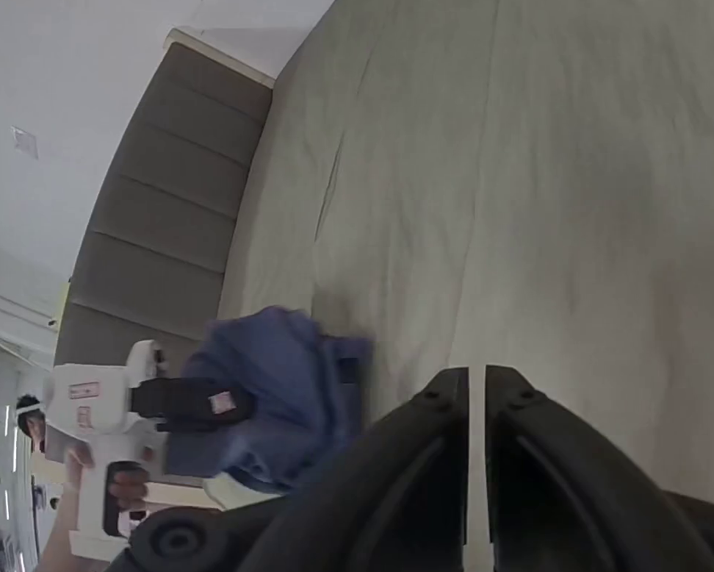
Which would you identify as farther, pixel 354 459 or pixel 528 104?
pixel 528 104

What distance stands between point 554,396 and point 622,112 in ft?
0.59

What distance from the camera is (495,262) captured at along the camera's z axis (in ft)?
0.91

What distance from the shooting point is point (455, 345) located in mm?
298

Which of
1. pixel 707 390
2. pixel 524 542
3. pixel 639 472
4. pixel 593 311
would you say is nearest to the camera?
pixel 639 472

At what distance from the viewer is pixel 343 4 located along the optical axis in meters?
0.84

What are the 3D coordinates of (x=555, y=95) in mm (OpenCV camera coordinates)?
(139, -135, 253)

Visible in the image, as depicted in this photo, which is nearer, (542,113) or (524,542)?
(524,542)

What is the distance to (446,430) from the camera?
0.287 feet

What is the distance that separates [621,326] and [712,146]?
111mm

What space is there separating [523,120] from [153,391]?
1.320 feet

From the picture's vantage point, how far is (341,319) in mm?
450

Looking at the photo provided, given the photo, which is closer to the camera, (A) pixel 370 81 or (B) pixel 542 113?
(B) pixel 542 113

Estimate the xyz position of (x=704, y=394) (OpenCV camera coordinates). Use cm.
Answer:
(15.3, 6.0, 14.4)

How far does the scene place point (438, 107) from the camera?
38.0cm

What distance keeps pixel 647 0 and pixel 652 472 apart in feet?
0.99

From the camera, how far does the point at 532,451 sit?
75 millimetres

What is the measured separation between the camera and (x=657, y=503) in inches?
1.99

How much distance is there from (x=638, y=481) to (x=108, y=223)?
1.05 meters

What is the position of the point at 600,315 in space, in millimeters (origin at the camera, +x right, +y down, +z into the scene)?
(130, 20, 202)

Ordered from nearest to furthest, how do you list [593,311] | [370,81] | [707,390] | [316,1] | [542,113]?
[707,390]
[593,311]
[542,113]
[370,81]
[316,1]

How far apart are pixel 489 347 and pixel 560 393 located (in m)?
0.06

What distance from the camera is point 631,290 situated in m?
0.19
